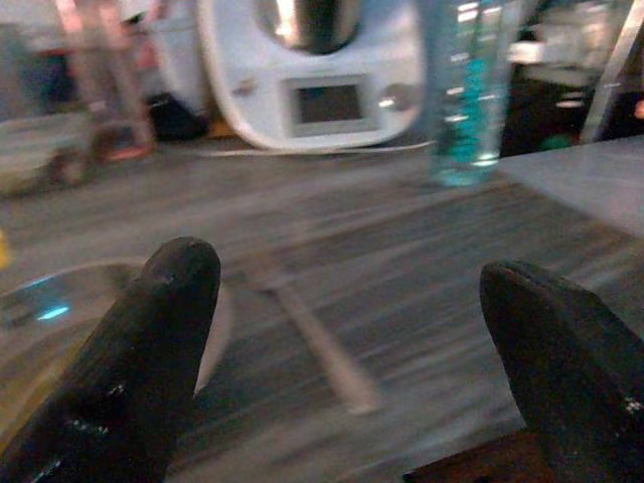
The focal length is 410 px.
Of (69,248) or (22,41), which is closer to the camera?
(69,248)

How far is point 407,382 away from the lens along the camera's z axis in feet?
0.71

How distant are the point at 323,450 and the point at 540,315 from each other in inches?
5.67

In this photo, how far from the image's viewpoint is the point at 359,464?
182 millimetres

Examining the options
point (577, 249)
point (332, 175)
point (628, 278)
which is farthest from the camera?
point (332, 175)

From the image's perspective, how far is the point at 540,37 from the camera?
0.62 meters

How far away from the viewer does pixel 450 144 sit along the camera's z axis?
0.42 metres

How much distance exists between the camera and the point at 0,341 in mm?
227

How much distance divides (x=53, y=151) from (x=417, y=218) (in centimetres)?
39.7

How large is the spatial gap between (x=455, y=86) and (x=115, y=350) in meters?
0.40

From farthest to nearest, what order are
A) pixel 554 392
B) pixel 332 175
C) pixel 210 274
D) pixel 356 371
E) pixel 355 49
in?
1. pixel 355 49
2. pixel 332 175
3. pixel 356 371
4. pixel 210 274
5. pixel 554 392

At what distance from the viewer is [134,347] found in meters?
0.06

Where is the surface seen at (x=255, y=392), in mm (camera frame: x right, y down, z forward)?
(-36, 82, 215)

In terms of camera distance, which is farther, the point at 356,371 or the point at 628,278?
the point at 628,278

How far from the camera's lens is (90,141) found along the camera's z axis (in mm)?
521

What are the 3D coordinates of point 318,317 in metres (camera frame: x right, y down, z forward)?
(-0.003, 0.052, 0.264)

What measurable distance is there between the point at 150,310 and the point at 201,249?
25 mm

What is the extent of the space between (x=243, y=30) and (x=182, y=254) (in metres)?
0.53

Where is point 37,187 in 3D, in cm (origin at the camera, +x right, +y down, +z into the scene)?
(-32.3, -5.6, 45.9)

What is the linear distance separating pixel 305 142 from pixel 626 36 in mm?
442

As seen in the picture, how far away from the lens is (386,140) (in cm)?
53.5

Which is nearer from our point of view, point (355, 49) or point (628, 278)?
point (628, 278)

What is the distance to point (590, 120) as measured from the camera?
1.911ft
